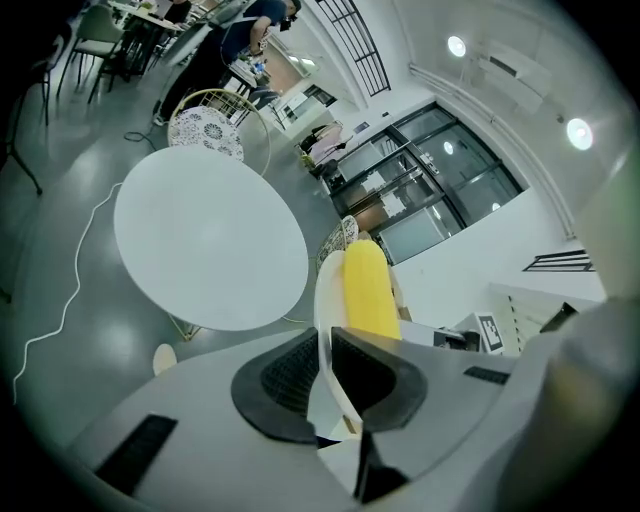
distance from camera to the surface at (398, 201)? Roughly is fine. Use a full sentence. The distance between the lens and the surface at (398, 201) is 3.3 m.
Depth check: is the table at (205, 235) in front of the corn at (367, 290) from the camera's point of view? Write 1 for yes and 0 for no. 0
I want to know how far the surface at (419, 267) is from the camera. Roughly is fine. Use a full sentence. Judging by eye, the surface at (419, 267) is 2.7 m from the camera.
